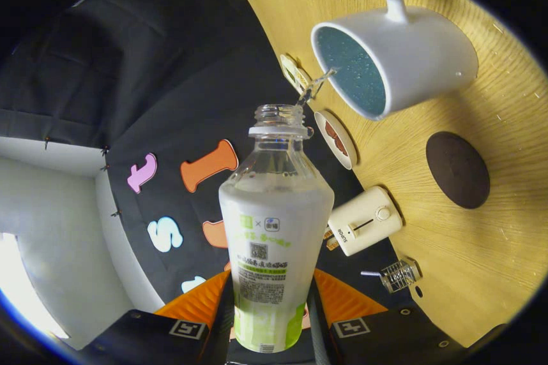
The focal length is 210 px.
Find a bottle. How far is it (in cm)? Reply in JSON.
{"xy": [275, 226], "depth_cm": 8.7}
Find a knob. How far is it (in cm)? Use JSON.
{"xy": [383, 213], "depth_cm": 37.0}
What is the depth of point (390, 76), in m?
0.058
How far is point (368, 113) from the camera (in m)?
0.093
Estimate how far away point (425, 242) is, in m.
0.301
